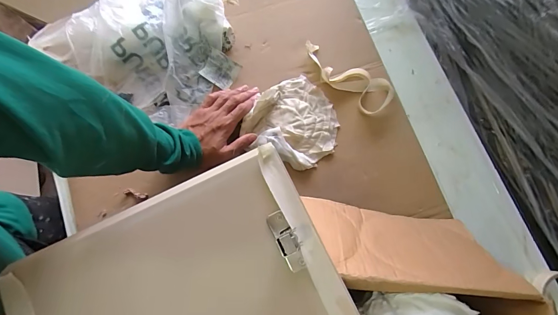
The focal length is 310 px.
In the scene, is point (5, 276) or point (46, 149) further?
point (5, 276)

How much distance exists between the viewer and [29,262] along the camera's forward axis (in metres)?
0.32

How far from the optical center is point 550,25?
0.38 meters

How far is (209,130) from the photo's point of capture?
52.9 centimetres

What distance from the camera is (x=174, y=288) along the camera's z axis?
1.018 feet

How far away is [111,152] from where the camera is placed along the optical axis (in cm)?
33.7

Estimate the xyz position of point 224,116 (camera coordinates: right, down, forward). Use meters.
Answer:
(-0.094, -0.070, 0.534)

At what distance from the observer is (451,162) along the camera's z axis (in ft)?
1.87

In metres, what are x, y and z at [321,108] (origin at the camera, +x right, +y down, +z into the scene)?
(0.078, -0.090, 0.572)

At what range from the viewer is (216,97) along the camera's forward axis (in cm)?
55.6

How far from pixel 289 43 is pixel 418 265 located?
0.43 m

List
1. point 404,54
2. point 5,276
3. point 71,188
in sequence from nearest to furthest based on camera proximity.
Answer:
1. point 5,276
2. point 71,188
3. point 404,54

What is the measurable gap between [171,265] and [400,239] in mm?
291

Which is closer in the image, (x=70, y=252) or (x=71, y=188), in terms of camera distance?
(x=70, y=252)

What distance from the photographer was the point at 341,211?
459 mm

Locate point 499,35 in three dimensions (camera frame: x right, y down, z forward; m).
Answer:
(0.336, -0.186, 0.473)

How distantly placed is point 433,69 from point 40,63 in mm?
607

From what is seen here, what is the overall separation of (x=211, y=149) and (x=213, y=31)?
220 millimetres

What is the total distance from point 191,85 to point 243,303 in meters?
0.41

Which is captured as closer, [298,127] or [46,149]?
[46,149]

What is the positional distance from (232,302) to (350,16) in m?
0.56

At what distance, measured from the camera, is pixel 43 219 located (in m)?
0.56

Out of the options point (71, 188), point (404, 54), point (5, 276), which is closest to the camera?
point (5, 276)
